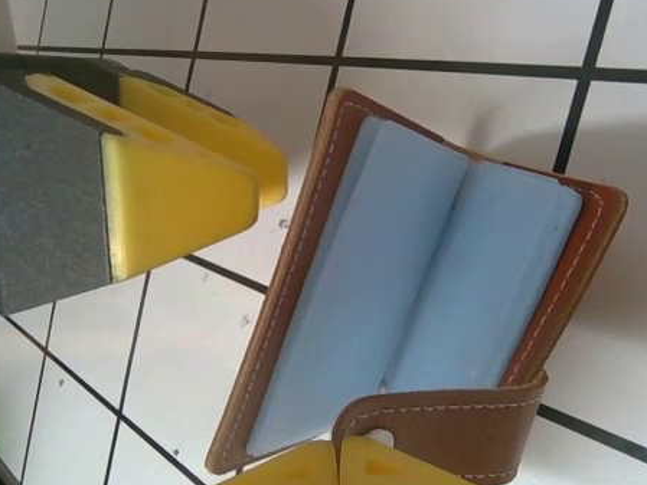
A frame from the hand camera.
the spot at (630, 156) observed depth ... 16cm
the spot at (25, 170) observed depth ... 13cm
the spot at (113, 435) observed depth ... 32cm
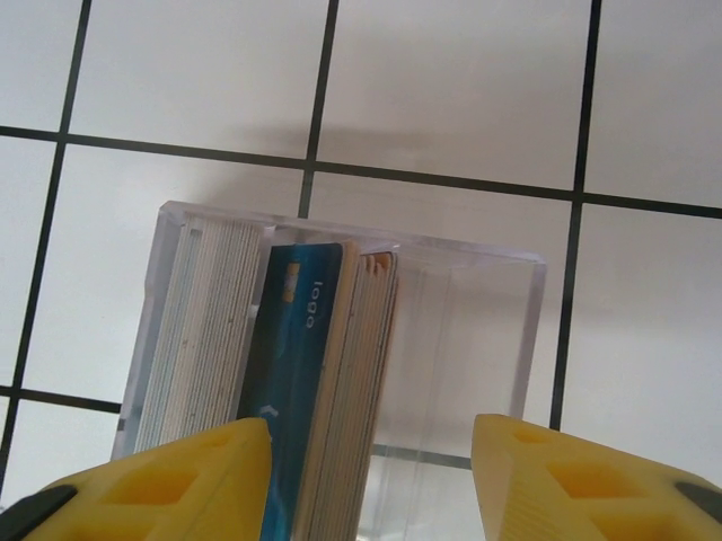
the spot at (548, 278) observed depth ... 16cm
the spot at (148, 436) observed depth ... 10cm
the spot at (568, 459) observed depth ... 7cm
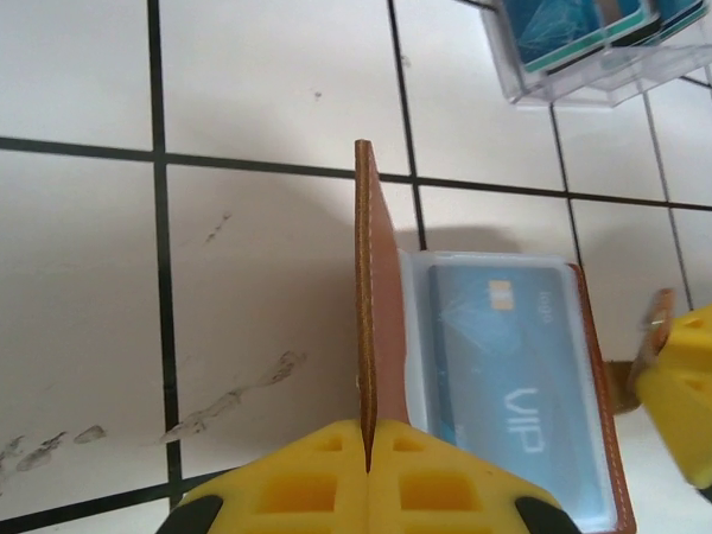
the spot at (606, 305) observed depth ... 24cm
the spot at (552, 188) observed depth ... 24cm
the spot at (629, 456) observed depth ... 23cm
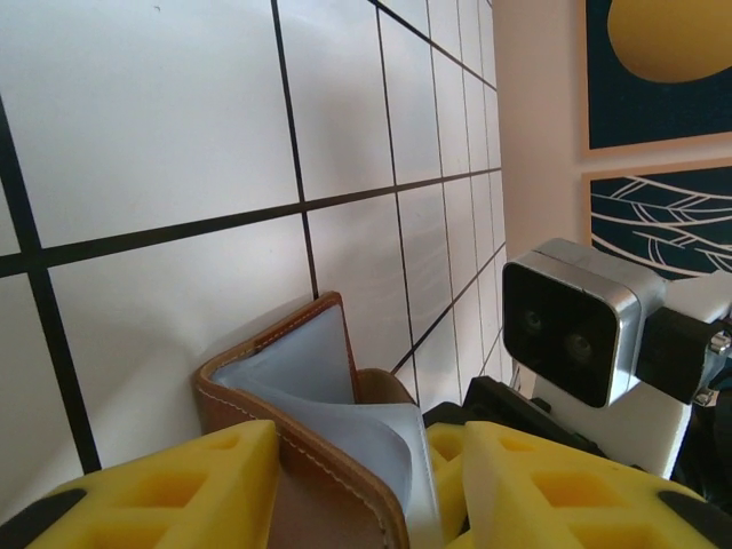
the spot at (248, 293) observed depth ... 15cm
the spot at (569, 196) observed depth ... 64cm
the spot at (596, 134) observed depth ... 61cm
